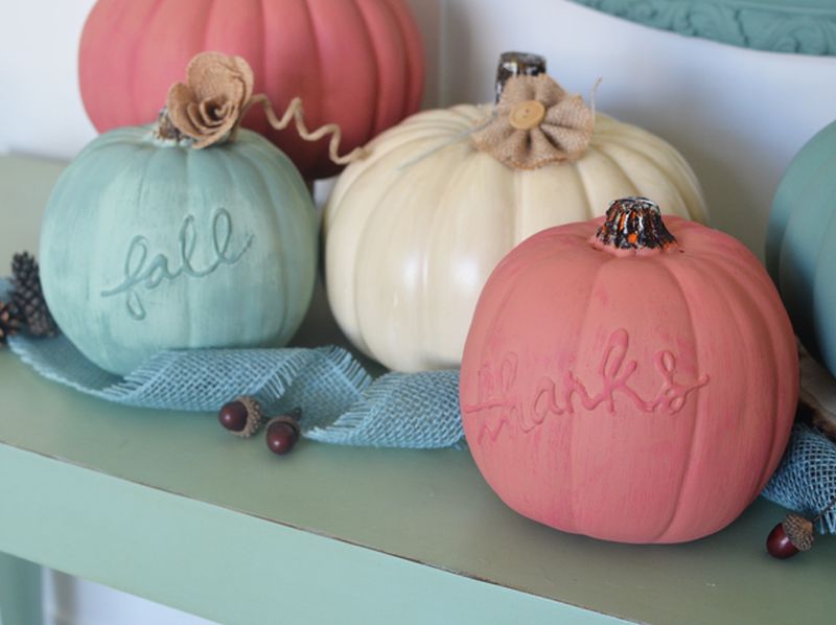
Operator: Let me know whether the burlap bow at (536,124) exceeds 19 cm in width. (Y/N)
Robot: N
Operator: Hey, how wide's the pink pumpkin at (629,377), in cm? A rough figure will do.
Robot: roughly 20 cm
Operator: So how long's the pine cone at (30,297), in cm? A rough figure will do.
Robot: roughly 7 cm
